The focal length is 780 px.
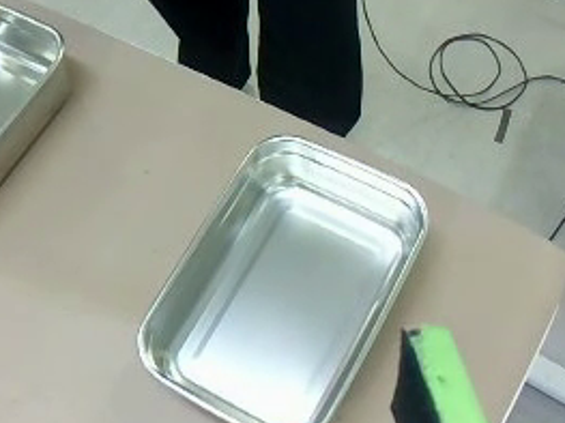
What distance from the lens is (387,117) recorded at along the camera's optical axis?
5.432 feet

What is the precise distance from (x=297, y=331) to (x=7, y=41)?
330 millimetres

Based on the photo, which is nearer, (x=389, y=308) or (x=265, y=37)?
(x=389, y=308)

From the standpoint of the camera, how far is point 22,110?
538 mm

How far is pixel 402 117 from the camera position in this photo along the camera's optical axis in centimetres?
165.4

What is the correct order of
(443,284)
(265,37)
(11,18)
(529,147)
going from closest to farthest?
(443,284)
(11,18)
(265,37)
(529,147)

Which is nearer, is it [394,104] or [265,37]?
[265,37]

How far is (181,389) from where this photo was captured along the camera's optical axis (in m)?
0.467

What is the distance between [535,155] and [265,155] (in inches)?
48.01

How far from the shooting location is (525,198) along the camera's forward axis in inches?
61.40

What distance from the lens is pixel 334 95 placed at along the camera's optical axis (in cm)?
133.2

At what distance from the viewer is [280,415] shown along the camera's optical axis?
49.1cm

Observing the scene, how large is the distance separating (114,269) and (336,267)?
15.5 centimetres

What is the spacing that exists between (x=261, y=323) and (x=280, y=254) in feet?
0.169

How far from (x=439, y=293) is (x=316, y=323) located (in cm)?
8.7

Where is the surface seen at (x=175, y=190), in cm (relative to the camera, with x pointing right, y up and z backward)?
(-7.8, 1.6, -56.0)

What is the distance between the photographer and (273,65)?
4.154 feet

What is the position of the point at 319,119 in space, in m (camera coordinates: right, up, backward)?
(0.067, 0.163, -1.372)

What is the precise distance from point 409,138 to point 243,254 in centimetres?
114.9

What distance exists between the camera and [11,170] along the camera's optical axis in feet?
1.861

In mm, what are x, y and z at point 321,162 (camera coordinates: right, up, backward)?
(26, 33, -517)

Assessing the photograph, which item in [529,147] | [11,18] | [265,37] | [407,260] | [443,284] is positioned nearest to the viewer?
[407,260]

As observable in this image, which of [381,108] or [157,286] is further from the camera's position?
[381,108]
